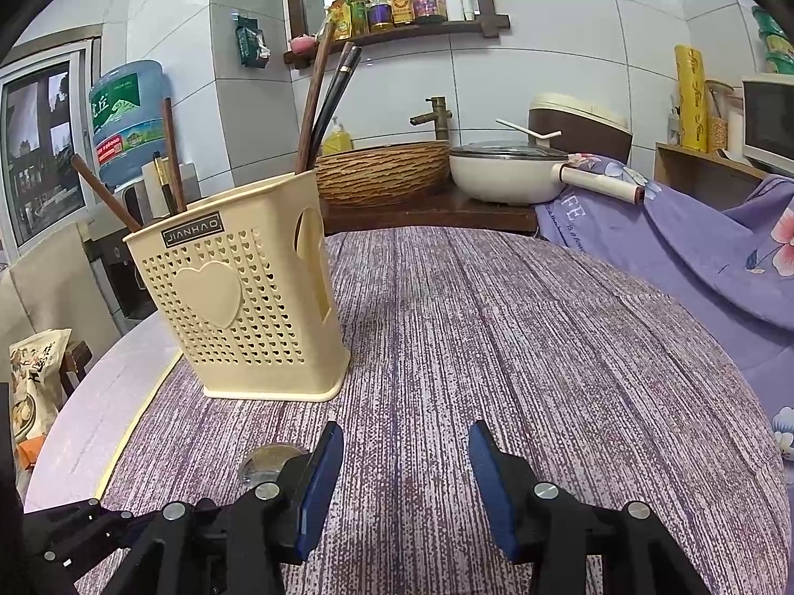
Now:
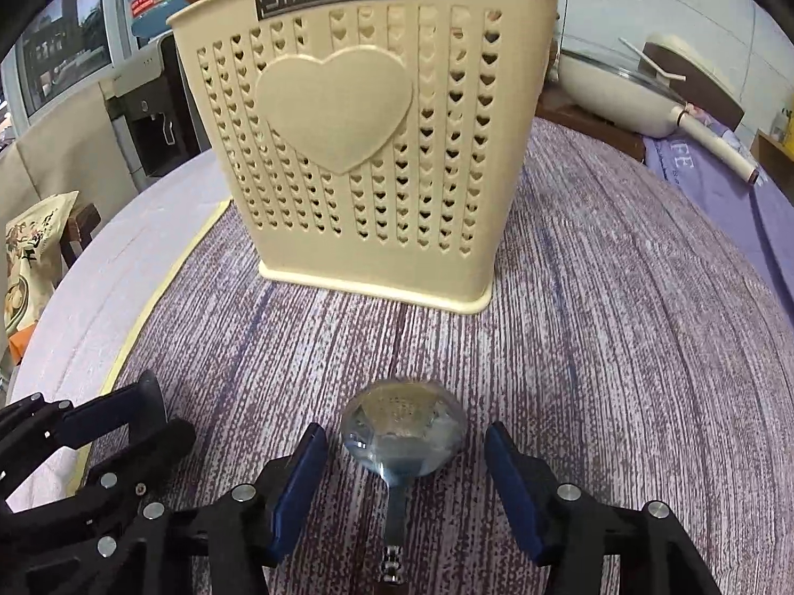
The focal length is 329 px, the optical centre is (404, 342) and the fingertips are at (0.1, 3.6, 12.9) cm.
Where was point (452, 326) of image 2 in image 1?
[313, 410]
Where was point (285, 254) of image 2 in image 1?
[214, 379]
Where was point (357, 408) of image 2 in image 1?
[246, 459]
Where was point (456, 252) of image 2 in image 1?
[298, 362]
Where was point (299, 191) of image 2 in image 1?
[210, 340]
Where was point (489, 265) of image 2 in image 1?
[339, 366]
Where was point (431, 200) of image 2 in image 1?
[272, 335]
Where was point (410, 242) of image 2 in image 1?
[272, 361]
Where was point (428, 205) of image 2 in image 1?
[272, 338]
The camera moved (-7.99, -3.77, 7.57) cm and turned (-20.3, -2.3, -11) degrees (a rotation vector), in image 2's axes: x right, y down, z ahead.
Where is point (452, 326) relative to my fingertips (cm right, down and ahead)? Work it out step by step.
Same point in image 1: (313, 410)
Lens distortion: small
Without the rotation = (313, 410) rotated by (20.3, 2.3, 11) degrees = (327, 275)
Disparity in x = 327 - 452 = -125 px
Pixels from centre = 327 - 404 = -77 px
Depth = (focal length * move right - pixels from centre * move ahead) / disparity = (329 * (-7.99) - (-77) * 7.57) / (-125) = (-2628.71 - (-582.89)) / (-125) = -2045.82 / (-125) = 16.4 cm
Right of the camera = (x - centre x) * depth / focal length = (452 - 404) * 16.4 / 329 = 2.4 cm
Down from the camera = (y - centre y) * depth / focal length = (326 - 342) * 16.4 / 329 = -0.8 cm
From the fingertips = (right, down, depth) - fingertips = (2.4, -0.8, 16.4) - (0.1, 3.6, 12.9) = (2.3, -4.4, 3.5) cm
Would closing now pinch that exact spot? no
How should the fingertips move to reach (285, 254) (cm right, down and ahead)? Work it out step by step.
Same point in image 1: (214, 379)
Lens distortion: too large to triangulate
Estimated depth ~ 16.1 cm
Right of the camera ~ -6.3 cm
Down from the camera ~ -4.6 cm
From the fingertips = (right, down, depth) - fingertips = (-6.3, -4.6, 16.1) - (0.1, 3.6, 12.9) = (-6.4, -8.2, 3.2) cm
Would closing now pinch that exact spot? no
